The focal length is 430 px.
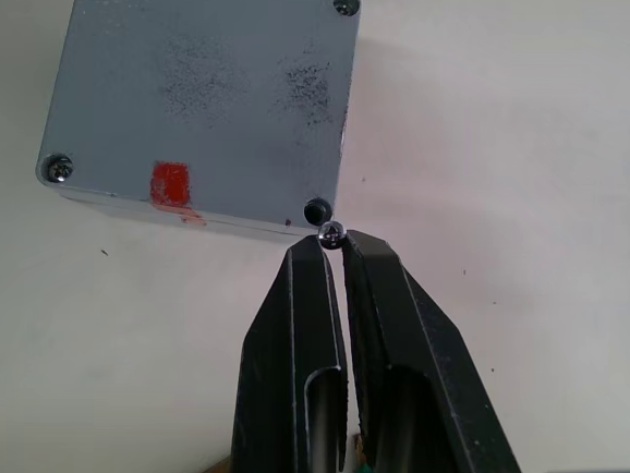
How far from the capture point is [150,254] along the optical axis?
6.23 inches

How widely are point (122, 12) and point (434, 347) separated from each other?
11.6 cm

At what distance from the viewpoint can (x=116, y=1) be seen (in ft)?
0.370

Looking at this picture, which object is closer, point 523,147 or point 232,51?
point 232,51

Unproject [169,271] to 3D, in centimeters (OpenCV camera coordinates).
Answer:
(-5.5, 1.3, 15.9)

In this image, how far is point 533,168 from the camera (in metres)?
0.190

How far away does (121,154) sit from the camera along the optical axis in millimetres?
110

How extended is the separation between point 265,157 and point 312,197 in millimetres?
17

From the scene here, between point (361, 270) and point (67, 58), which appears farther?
point (67, 58)

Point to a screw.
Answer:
[330,230]

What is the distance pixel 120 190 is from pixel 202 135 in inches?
1.01

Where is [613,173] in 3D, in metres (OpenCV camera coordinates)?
(0.137, -0.029, 0.198)

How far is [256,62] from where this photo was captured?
118 mm

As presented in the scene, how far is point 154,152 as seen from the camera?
0.111 metres

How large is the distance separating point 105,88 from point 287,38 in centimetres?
5.2

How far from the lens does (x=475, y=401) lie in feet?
0.195

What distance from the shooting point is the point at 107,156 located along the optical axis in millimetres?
109

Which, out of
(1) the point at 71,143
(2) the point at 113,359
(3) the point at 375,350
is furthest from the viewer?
(2) the point at 113,359
